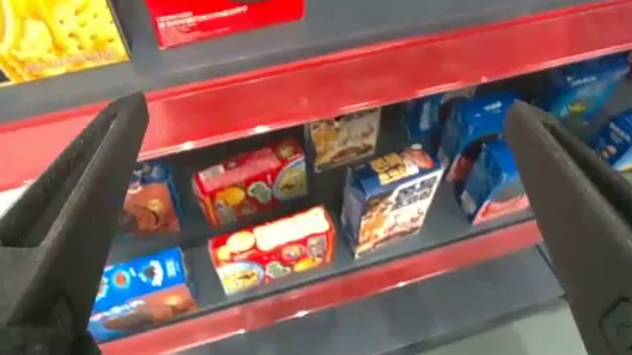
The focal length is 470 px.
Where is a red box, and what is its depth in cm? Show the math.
Pixel: (239, 188)
Edge pixels: (198, 201), (305, 164)
Span in pixels = √((305 - 198)² + (201 - 164)²) = 113 px
Real span ≈ 14.6 cm
Distance from the camera = focal length · real span / span in pixels = 470 · 14.6 / 113 = 60.7 cm
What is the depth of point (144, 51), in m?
0.286
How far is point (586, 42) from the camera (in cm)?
34.3
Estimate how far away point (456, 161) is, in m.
0.652
